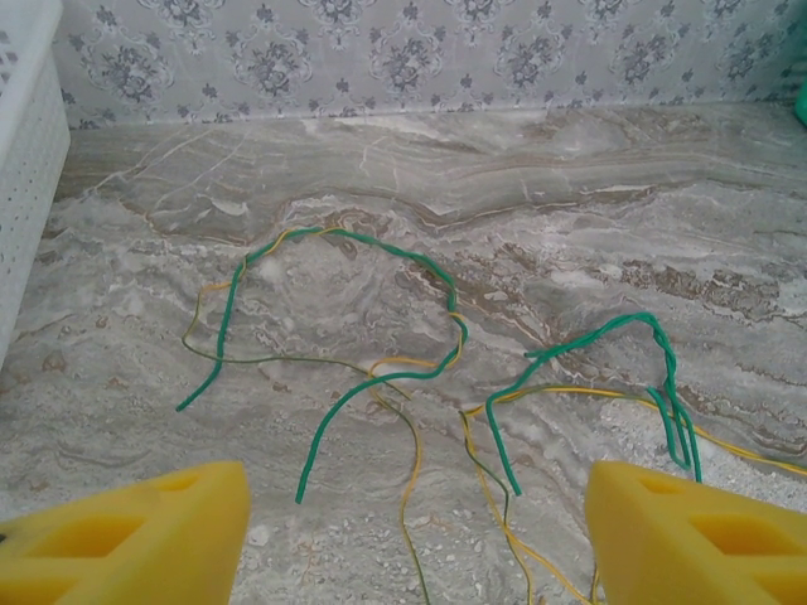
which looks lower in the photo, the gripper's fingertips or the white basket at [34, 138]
the gripper's fingertips
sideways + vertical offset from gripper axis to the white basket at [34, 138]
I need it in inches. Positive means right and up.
-9.6, 1.3
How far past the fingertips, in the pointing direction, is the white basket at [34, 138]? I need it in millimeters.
257
